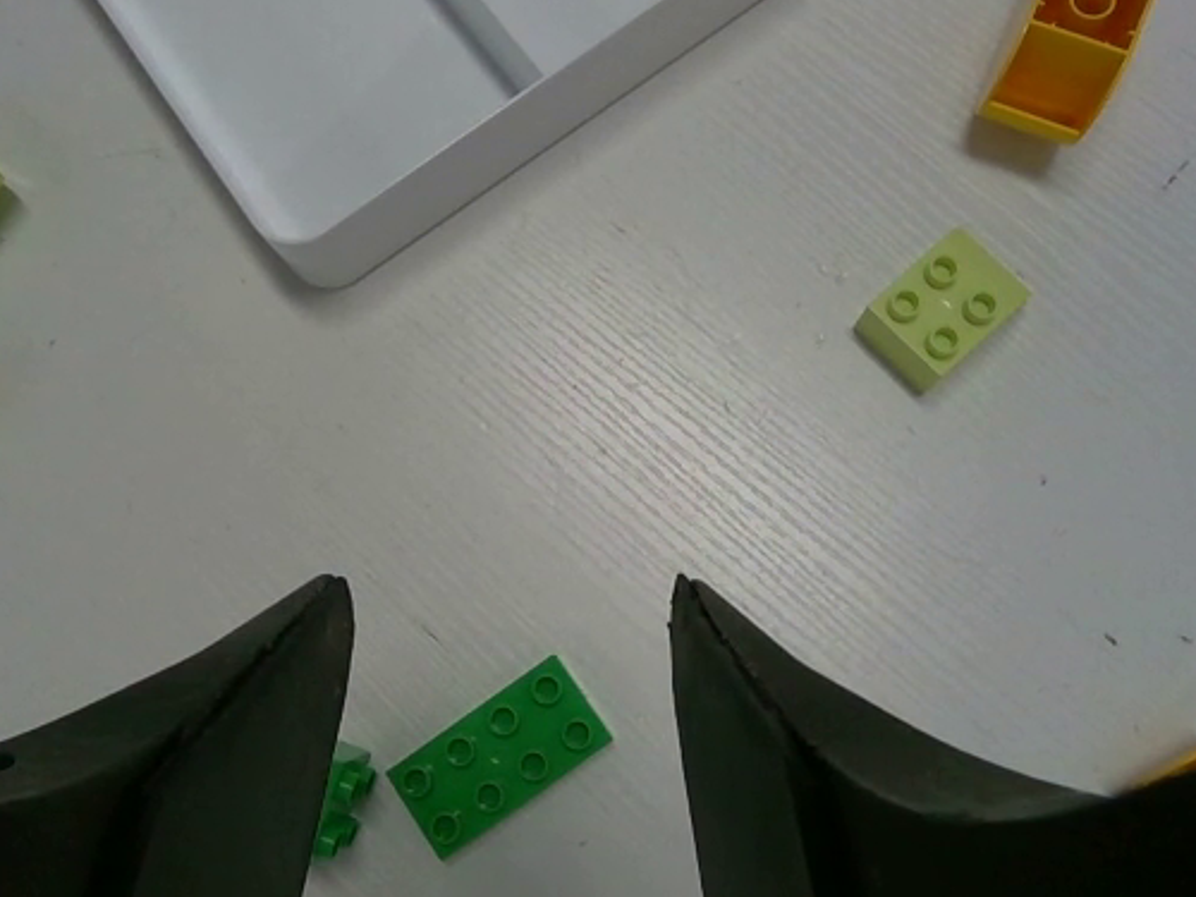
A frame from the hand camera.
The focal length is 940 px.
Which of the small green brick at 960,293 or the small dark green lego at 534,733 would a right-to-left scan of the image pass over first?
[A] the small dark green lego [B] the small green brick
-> [B] the small green brick
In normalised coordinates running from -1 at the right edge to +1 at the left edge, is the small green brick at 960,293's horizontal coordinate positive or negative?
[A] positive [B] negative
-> [B] negative
